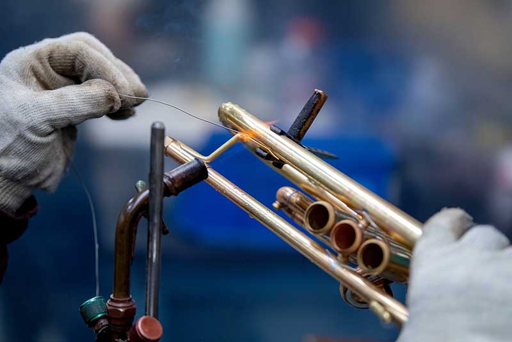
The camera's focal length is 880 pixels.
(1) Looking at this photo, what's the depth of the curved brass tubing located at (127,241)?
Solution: Approximately 24.3 in.
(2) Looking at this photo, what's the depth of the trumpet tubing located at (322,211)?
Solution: Approximately 24.1 in.
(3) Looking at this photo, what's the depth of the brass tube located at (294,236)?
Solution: Approximately 25.1 in.
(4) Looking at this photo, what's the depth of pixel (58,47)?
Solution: Approximately 29.3 in.
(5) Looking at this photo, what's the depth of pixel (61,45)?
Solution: Approximately 29.3 in.
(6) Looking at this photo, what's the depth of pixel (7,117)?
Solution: Approximately 28.3 in.
